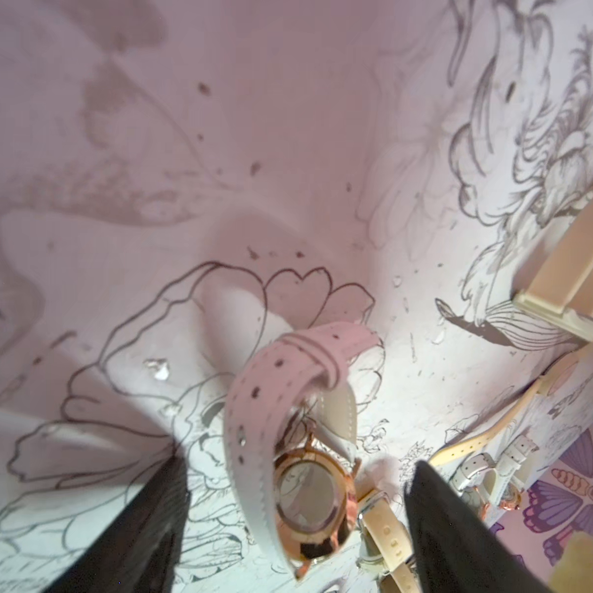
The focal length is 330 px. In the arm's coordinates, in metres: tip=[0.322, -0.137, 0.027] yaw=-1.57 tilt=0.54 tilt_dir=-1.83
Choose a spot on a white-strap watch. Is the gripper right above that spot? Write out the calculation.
White-strap watch: pixel (313, 493)
Where the gripper would land: (271, 427)
Gap right in the picture ≈ 0.006 m
Gap up in the picture ≈ -0.015 m
Picture right, in the arm's axes = (cos(yaw), sin(yaw)) = (cos(-1.57), sin(-1.57)) = (0.001, -1.000)
Picture up, in the arm's axes = (-sin(yaw), cos(yaw)) = (1.000, 0.001)
Move = gap right × picture right + gap up × picture up = 0.006 × (0.001, -1.000) + (-0.015) × (1.000, 0.001) = (-0.015, -0.006) m
Goal = tip + move = (0.322, -0.137) + (-0.015, -0.006) = (0.307, -0.143) m
Length of the move = √((-0.015)² + (-0.006)²) = 0.016 m
Lined up (within 0.02 m)? 0.016 < 0.02, so yes
